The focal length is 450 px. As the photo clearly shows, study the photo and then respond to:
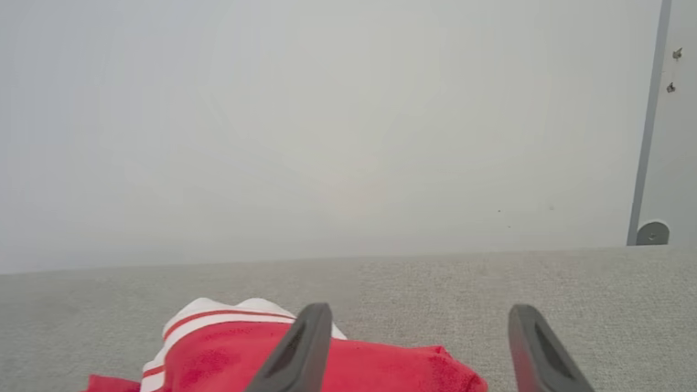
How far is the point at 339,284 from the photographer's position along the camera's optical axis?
37.4cm

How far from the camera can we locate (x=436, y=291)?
0.337 meters

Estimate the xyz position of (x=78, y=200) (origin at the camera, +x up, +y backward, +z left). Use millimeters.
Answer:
(-9, -706, 384)

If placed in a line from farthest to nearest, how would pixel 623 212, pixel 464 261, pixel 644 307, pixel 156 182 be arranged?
pixel 156 182 → pixel 623 212 → pixel 464 261 → pixel 644 307

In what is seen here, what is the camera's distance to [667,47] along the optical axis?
50.1 centimetres

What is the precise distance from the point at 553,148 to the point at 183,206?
500 millimetres

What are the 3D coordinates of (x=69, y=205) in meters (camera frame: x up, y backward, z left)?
(-0.016, -0.715, 0.400)

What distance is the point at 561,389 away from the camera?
2.85 inches

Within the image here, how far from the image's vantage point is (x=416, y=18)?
1.663 ft

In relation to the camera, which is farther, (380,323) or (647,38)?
(647,38)

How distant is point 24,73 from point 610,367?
0.733 meters

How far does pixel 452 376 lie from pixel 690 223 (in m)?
0.556

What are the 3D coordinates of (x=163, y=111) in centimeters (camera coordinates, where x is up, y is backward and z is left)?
(10.4, -61.8, 22.9)

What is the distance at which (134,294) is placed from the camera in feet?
1.384

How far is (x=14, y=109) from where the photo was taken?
2.189ft

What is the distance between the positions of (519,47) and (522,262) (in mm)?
259

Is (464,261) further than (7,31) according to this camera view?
No

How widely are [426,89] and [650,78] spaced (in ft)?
0.817

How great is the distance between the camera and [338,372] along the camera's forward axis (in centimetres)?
19.2

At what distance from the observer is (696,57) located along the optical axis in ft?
1.626

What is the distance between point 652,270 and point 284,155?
43.8 cm

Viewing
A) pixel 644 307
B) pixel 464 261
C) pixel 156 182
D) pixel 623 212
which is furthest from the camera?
pixel 156 182

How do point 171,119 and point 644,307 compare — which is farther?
point 171,119
